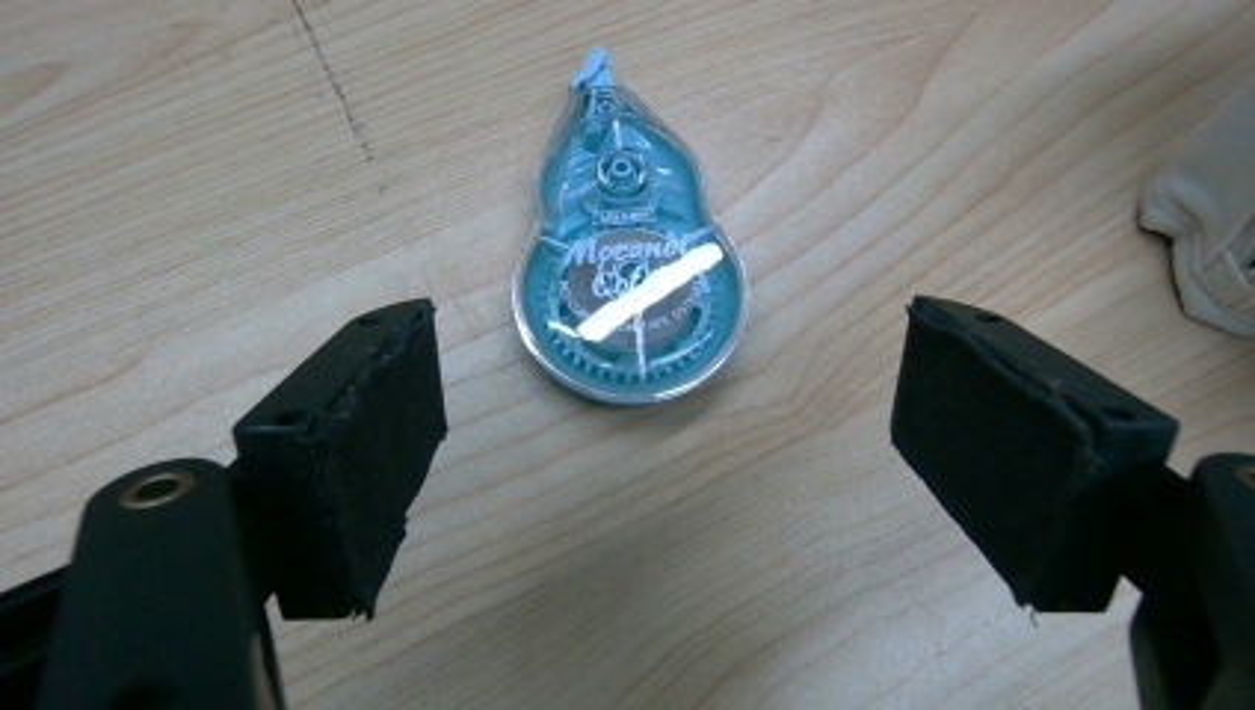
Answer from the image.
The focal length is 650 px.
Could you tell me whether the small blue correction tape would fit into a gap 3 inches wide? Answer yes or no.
yes

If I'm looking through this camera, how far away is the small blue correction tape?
5.4 inches

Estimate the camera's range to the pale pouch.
5.9 inches

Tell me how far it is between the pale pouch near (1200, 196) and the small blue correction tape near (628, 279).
5.4 inches

